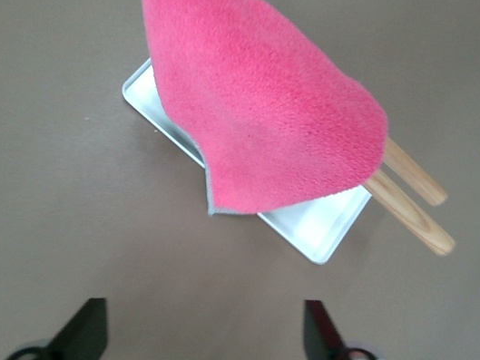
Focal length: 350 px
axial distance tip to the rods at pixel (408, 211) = 5cm
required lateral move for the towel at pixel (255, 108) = Right
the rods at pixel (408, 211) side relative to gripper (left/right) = Right
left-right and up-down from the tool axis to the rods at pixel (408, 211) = 12cm right, then 4cm up
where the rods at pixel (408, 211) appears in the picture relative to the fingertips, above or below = Above
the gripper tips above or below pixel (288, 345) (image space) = Above
